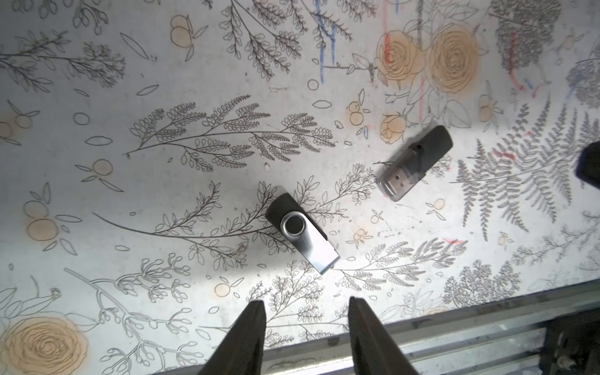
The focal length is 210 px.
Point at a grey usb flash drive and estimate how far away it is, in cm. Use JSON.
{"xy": [415, 162], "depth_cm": 13.4}
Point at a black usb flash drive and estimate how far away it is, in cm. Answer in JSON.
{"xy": [300, 233], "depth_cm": 12.9}
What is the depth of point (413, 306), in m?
0.167
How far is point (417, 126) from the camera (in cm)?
13.9
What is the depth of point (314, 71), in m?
0.119
